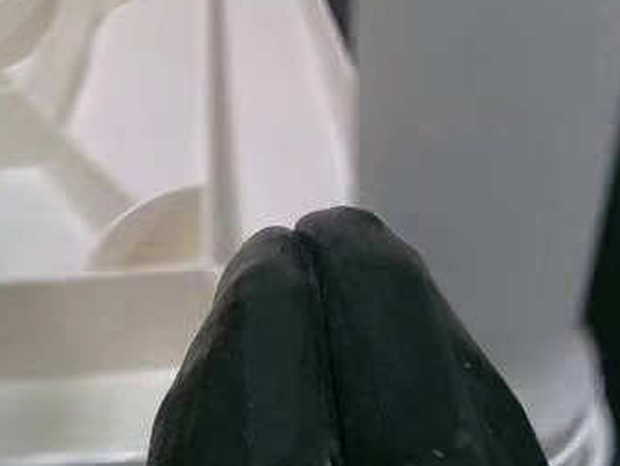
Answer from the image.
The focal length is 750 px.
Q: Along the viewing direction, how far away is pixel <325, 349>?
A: Approx. 67 millimeters
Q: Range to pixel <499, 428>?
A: Approx. 66 millimeters
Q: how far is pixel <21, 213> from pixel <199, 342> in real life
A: Approx. 181 millimeters
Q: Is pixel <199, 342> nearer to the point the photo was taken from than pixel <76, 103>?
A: Yes
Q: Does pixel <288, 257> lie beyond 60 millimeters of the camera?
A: Yes
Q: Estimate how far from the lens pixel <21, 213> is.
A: Approx. 232 millimeters
